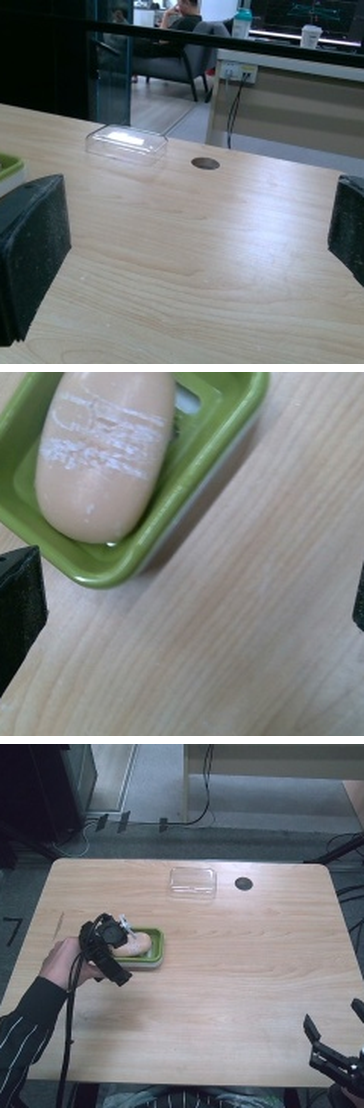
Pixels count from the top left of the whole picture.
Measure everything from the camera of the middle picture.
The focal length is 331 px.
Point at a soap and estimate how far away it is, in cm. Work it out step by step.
Position in the image: (105, 453)
Edges: (41, 442), (160, 463)
Span in the image = √((160 − 41)² + (463 − 442)²) = 121 px
Real span ≈ 5.5 cm
Distance from the camera = focal length × real span / span in the image = 331 × 5.5 / 121 = 15.0 cm
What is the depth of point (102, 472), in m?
0.14
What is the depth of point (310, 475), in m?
0.16
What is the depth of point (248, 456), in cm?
16.6
